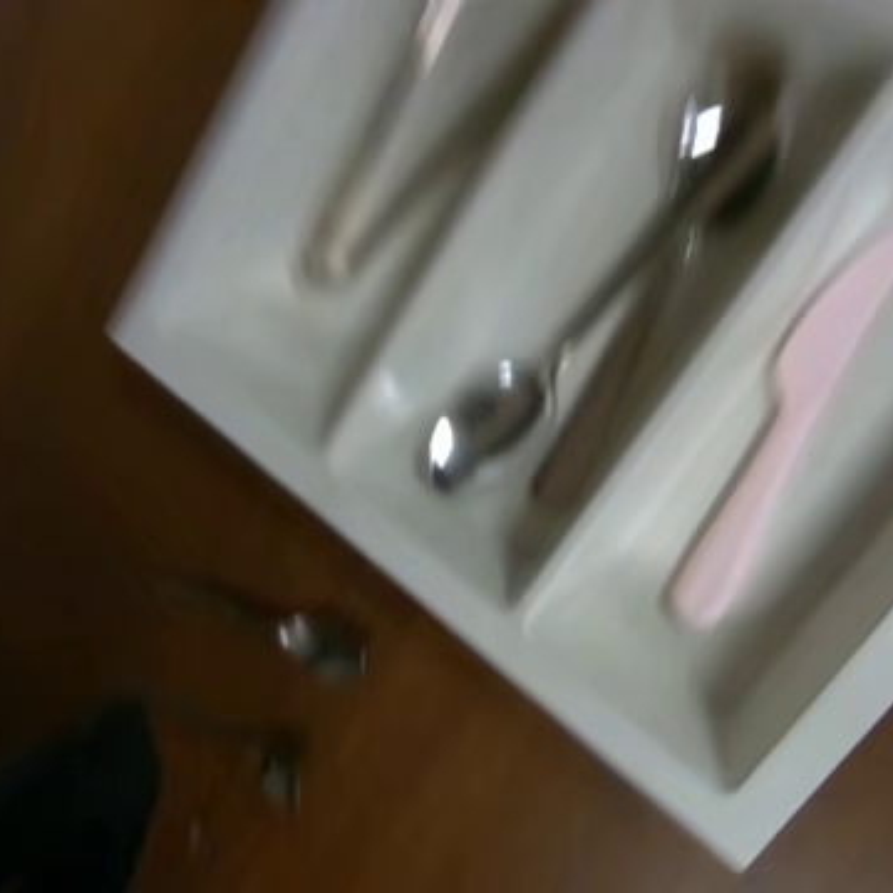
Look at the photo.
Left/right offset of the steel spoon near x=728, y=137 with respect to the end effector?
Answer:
right by 72 millimetres
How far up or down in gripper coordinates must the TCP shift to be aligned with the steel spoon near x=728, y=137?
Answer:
up by 44 millimetres
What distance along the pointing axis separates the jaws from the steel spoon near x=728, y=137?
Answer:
approx. 259 millimetres
